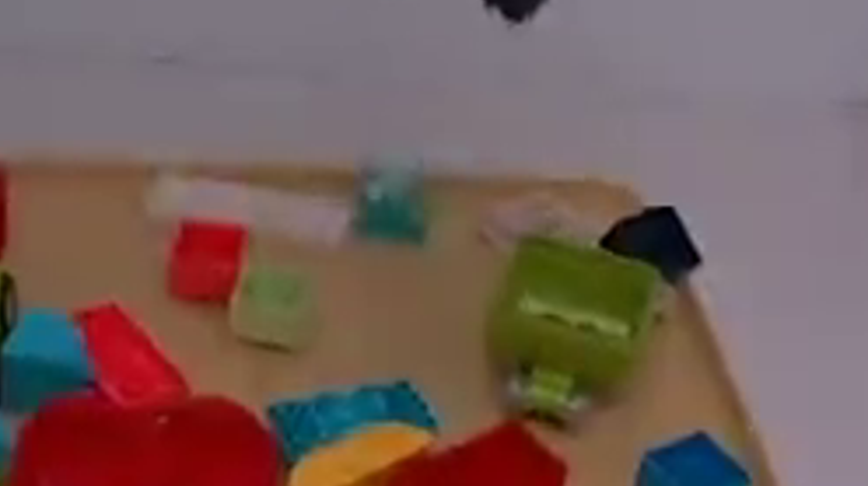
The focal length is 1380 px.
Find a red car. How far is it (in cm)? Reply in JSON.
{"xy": [187, 473], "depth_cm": 48.6}
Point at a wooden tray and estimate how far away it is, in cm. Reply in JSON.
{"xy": [404, 305], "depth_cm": 62.7}
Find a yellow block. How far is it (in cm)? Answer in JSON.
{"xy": [341, 480], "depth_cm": 49.2}
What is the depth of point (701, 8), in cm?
80.4
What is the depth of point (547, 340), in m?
0.563
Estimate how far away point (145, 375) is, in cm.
55.0
